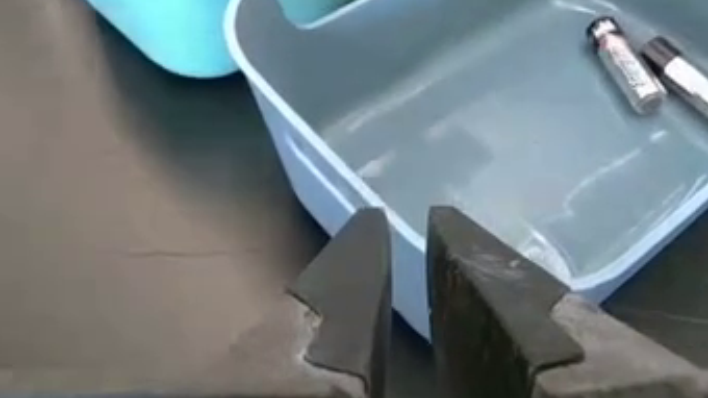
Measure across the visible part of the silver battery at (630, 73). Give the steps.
Actual size ≈ 4.8 cm
Endpoints: (594, 21), (656, 109)
Size in the image = √((656 - 594)² + (109 - 21)²) = 108 px
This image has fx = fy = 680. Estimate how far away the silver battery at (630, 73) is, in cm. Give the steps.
Depth = focal length · actual size / size in the image = 680 · 4.8 / 108 = 30.2 cm
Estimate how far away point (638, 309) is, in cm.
22.3
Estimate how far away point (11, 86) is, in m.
0.312
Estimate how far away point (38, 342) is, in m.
0.228
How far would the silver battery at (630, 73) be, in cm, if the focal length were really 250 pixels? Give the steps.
Depth = focal length · actual size / size in the image = 250 · 4.8 / 108 = 11.1 cm
